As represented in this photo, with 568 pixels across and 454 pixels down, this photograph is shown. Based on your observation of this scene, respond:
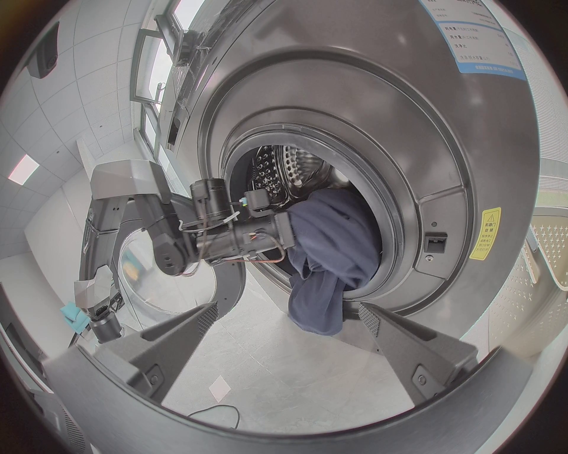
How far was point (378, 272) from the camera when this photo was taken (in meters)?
0.177

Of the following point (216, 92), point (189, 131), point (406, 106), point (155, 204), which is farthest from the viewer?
point (189, 131)

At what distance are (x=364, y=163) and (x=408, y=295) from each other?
183mm

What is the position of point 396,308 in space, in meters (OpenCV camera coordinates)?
(0.173, 0.127, 0.189)

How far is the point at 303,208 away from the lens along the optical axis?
199 millimetres

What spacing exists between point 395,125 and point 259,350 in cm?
74.2

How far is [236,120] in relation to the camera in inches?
6.51

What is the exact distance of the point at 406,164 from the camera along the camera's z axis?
9.5 centimetres

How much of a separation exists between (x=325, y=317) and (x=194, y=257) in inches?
9.75

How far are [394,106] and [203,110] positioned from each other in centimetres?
23.5

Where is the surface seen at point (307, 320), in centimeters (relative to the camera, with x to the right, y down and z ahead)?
(4.4, 18.3, 27.0)

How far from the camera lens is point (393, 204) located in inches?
4.68

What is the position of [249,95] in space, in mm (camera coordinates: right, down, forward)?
(-37, -140, 131)

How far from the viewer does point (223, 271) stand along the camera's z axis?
37.6 cm

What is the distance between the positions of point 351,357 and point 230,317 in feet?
2.049

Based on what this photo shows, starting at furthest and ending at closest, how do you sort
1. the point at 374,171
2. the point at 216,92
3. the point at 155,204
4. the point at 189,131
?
1. the point at 189,131
2. the point at 155,204
3. the point at 216,92
4. the point at 374,171

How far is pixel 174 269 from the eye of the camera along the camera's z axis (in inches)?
7.49

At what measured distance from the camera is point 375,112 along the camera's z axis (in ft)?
0.278

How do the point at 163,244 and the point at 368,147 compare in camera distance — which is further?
the point at 163,244

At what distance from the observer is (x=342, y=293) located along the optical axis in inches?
10.20

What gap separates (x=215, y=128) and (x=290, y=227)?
0.184 meters

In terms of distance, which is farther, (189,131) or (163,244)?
(189,131)
